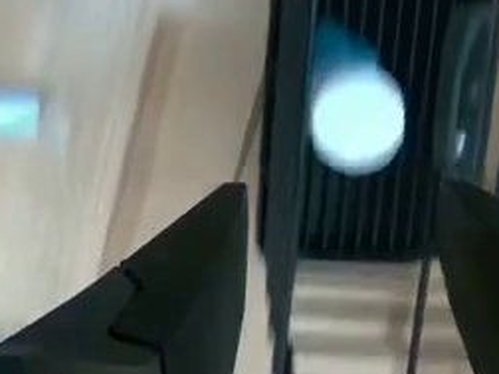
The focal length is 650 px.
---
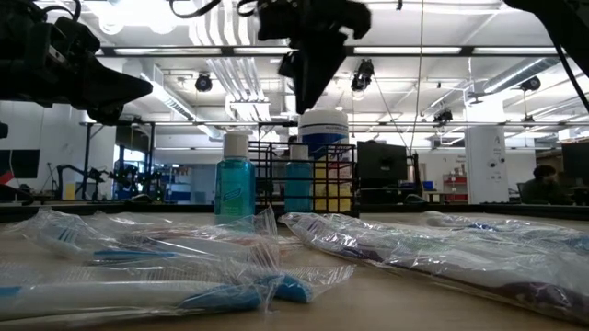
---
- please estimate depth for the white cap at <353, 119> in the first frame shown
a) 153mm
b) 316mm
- a
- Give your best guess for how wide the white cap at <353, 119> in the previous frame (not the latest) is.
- 23mm
